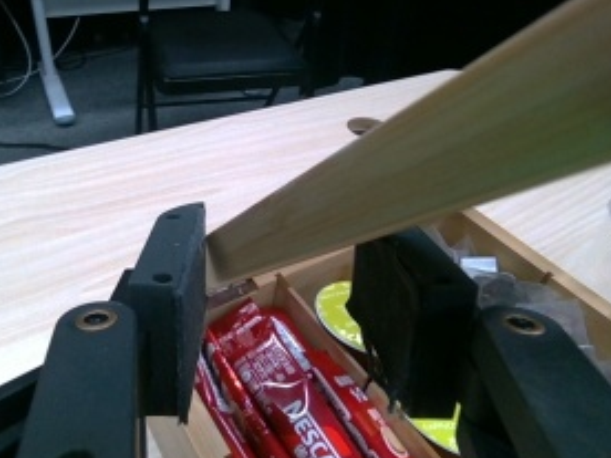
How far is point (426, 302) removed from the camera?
0.253ft

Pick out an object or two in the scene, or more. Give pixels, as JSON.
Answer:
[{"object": "flat wooden lid", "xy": [481, 131]}]

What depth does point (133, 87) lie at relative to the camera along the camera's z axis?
187.5 cm

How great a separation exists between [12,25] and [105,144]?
1.70 metres

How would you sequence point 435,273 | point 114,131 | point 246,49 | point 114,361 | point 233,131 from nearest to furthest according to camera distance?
point 114,361 < point 435,273 < point 233,131 < point 246,49 < point 114,131

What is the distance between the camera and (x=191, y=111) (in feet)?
5.64

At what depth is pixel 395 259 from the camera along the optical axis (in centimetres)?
8.6

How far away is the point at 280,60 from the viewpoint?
46.78 inches

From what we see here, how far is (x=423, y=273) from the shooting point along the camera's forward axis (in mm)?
81

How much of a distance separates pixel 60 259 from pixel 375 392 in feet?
0.80

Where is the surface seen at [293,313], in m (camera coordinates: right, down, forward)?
(-0.007, 0.042, 0.242)

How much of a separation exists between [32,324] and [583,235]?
0.45m

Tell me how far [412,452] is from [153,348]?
15.5 cm

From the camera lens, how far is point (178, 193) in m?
0.41

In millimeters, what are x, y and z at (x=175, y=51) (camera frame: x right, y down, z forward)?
(-320, -438, 1146)

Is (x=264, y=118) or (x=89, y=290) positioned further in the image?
(x=264, y=118)

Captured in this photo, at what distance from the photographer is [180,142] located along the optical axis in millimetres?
469

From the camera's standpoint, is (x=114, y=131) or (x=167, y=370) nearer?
(x=167, y=370)
